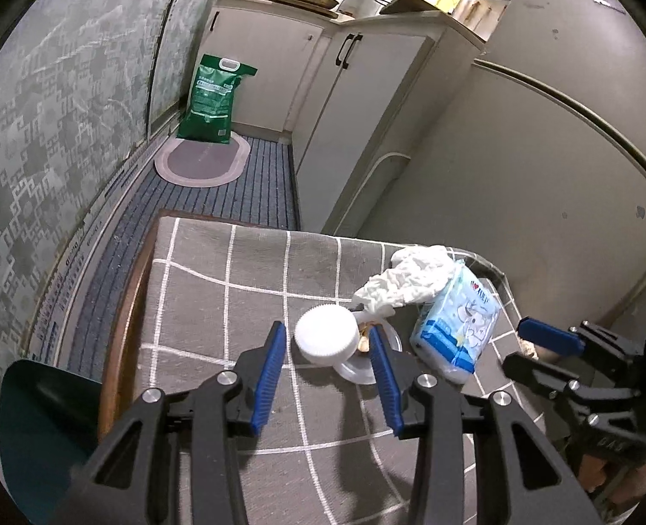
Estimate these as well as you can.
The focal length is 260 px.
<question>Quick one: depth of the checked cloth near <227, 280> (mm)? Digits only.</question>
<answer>127</answer>
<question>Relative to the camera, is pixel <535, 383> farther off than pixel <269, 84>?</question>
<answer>No.</answer>
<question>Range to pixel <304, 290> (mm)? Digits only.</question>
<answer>147</answer>
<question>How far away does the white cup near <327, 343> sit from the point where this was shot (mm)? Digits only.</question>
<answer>115</answer>
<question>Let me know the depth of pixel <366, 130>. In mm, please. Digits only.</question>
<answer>474</answer>
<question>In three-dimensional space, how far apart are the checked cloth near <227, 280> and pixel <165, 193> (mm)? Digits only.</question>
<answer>833</answer>
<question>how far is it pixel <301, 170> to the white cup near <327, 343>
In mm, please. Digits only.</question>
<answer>902</answer>
